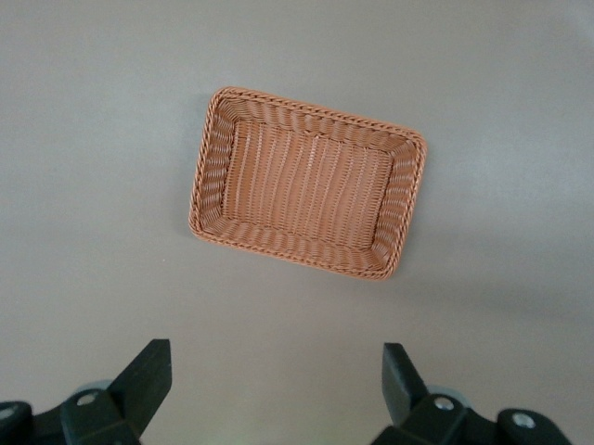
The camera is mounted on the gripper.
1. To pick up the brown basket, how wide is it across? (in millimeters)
242mm
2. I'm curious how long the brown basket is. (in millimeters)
341mm
